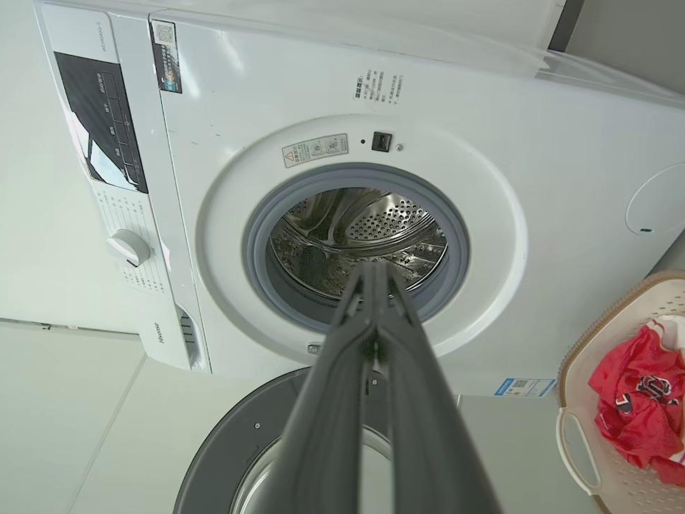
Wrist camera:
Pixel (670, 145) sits 38.8 cm from the camera.
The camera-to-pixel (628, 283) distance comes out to 52.8 cm.
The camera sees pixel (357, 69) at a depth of 35.5 cm.
